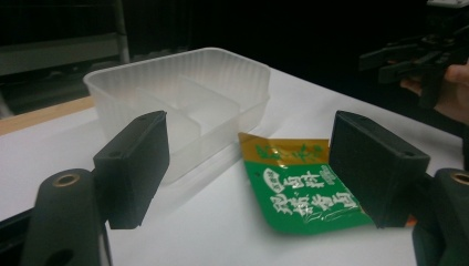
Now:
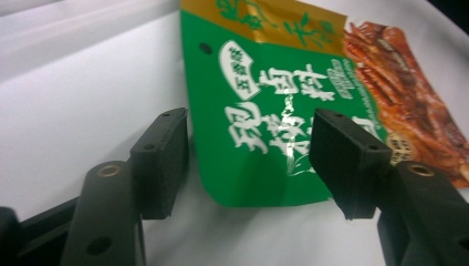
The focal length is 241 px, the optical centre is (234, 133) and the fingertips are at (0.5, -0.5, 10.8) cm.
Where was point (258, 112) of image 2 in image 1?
[285, 197]
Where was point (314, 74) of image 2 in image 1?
[312, 175]
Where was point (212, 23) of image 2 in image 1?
[257, 163]
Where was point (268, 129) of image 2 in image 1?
[292, 204]
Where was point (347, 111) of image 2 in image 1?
[333, 190]
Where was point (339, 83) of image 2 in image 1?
[326, 177]
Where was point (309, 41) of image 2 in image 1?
[307, 159]
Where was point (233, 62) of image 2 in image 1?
[270, 178]
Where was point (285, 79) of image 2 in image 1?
[297, 180]
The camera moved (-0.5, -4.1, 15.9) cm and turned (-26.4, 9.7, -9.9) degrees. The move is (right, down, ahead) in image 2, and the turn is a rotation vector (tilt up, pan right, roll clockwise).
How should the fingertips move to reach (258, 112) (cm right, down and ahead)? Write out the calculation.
In image 1: (285, 197)
Lens distortion: small, but the shift is too small to rely on once the turn is undone
Depth: about 12.5 cm
Right of the camera = (x - centre x) * depth / focal length = (258 - 234) * 12.5 / 241 = 1.2 cm
Down from the camera = (y - centre y) * depth / focal length = (112 - 133) * 12.5 / 241 = -1.1 cm
Offset = (right, down, depth) - fingertips = (1.2, -1.1, 12.5) - (0.5, -0.5, 10.8) = (0.7, -0.6, 1.7) cm
If I closed now, would that point be between the fingertips? no
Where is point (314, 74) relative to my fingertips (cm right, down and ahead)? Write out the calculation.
In image 1: (312, 175)
Lens distortion: small
Corrected for the turn = (312, 175) rotated by (26.4, -9.7, 9.9) degrees = (271, 72)
Shift in x = 271 - 314 = -43 px
Pixels from centre = 271 - 234 = 37 px
Depth = (focal length * move right - pixels from centre * move ahead) / shift = (241 * (-0.5) - 37 * 15.9) / (-43) = (-120.5 - 588.3) / (-43) = -708.8 / (-43) = 16.5 cm
Right of the camera = (x - centre x) * depth / focal length = (314 - 234) * 16.5 / 241 = 5.5 cm
Down from the camera = (y - centre y) * depth / focal length = (74 - 133) * 16.5 / 241 = -4.0 cm
Offset = (right, down, depth) - fingertips = (5.5, -4.0, 16.5) - (0.5, -0.5, 10.8) = (5.0, -3.5, 5.7) cm
If I closed now, would that point be between the fingertips? no
